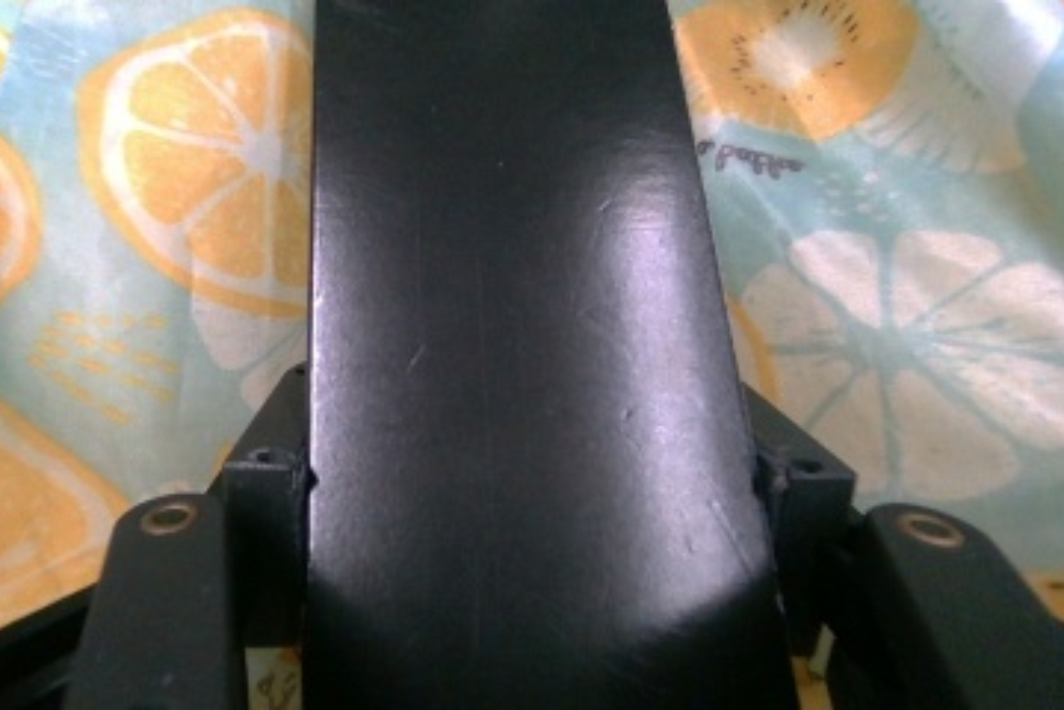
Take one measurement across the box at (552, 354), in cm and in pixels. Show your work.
Physical span ≈ 5.2 cm
Endpoints: (311, 354), (731, 354)
Span in pixels = 731 - 311 = 420 px
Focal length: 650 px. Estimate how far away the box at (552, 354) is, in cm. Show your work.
Depth = focal length · physical span / span in pixels = 650 · 5.2 / 420 = 8.0 cm
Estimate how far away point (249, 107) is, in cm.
14.5
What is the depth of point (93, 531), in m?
0.12
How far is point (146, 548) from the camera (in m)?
0.06
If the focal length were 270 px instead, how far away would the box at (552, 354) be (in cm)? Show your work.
Depth = focal length · physical span / span in pixels = 270 · 5.2 / 420 = 3.3 cm
